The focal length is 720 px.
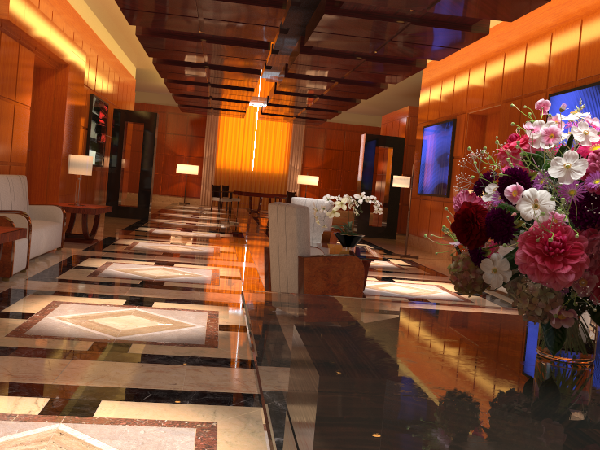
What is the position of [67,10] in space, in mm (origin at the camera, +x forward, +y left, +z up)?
(12032, 3872, 3565)

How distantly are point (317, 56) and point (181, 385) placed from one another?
8886mm

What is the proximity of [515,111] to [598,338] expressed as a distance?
28.9 feet

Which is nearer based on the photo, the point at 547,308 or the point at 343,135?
the point at 547,308

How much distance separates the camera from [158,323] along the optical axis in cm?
544

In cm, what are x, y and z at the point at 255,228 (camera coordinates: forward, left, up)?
(1726, 106, -7)

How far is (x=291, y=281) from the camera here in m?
5.79

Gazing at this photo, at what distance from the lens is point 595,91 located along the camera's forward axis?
8064 mm

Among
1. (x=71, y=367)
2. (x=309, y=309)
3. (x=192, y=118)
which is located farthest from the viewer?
(x=192, y=118)

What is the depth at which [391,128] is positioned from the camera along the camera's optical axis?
69.0ft

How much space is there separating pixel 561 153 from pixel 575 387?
53 centimetres

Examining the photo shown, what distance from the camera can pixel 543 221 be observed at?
1.57m

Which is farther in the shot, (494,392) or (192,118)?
(192,118)

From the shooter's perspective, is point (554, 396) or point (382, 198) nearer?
point (554, 396)

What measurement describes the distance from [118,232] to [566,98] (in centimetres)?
792

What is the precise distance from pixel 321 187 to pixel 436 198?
15116mm

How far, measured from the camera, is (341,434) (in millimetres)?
1120

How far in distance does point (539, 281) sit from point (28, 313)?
464cm

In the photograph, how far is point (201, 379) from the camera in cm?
404

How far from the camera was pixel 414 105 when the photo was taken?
24.4 metres

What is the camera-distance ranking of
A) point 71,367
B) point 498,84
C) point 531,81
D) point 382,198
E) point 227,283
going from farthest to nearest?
point 382,198
point 498,84
point 531,81
point 227,283
point 71,367

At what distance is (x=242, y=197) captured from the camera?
2850cm

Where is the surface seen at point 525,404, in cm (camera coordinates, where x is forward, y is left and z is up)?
(137, -43, -34)
